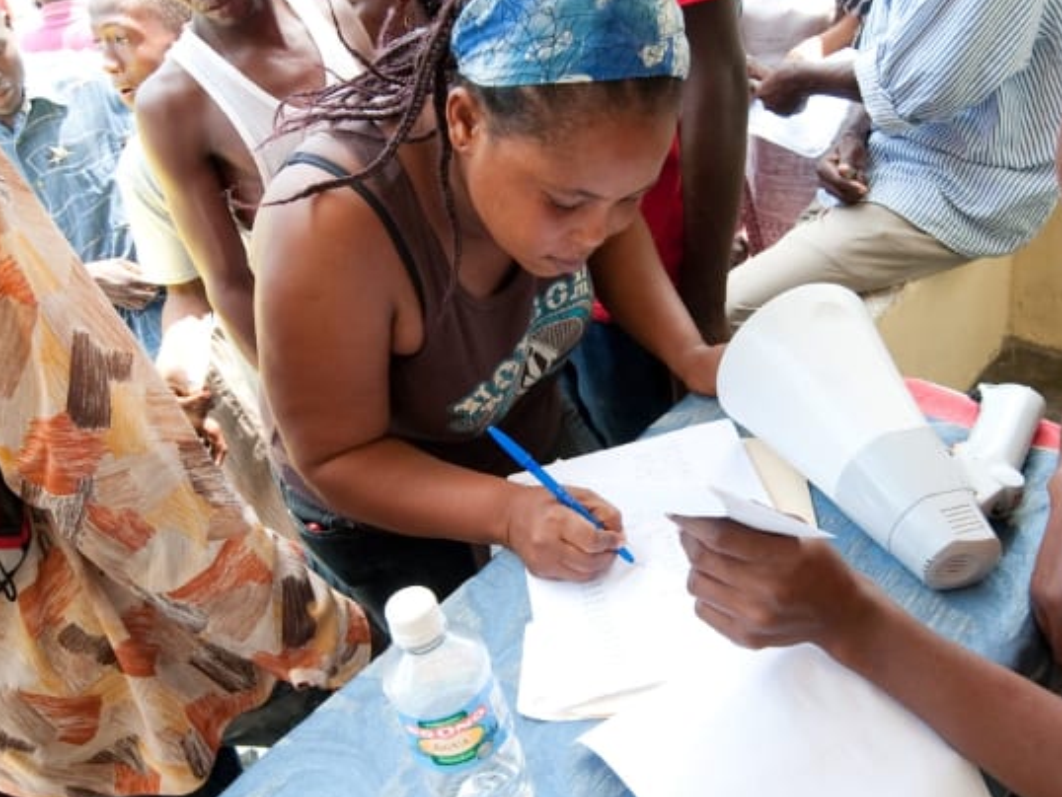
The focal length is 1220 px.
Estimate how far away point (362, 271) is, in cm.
98.1
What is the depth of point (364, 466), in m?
1.05
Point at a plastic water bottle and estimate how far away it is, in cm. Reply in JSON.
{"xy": [456, 724], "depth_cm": 70.9}
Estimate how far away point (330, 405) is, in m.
1.03
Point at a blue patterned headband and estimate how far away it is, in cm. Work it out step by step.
Location: (573, 30)
Edge pixels: (451, 38), (680, 20)
Apparent span = √((680 − 451)² + (38 − 20)²) = 230 px
True span ≈ 17.4 cm
Distance = focal length × true span ÷ apparent span = 1220 × 17.4 ÷ 230 = 92.3 cm
